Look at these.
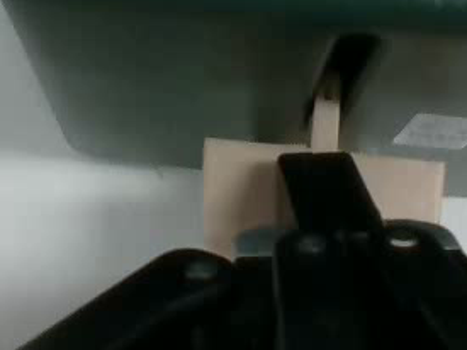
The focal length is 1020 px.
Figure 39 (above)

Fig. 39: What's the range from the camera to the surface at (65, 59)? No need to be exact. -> 20 cm
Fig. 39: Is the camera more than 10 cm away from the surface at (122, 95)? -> Yes
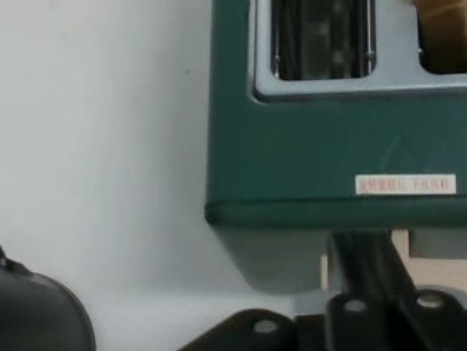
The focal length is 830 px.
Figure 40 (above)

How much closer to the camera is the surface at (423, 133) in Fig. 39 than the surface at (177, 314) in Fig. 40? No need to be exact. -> 19 cm
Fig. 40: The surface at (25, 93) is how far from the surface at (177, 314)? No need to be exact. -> 15 cm
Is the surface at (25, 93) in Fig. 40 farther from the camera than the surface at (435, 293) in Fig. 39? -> Yes
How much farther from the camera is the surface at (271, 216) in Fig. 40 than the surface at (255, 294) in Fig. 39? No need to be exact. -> 12 cm
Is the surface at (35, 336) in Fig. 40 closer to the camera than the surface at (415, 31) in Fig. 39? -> No
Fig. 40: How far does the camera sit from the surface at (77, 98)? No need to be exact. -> 46 cm
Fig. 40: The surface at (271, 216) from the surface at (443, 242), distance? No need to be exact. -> 6 cm
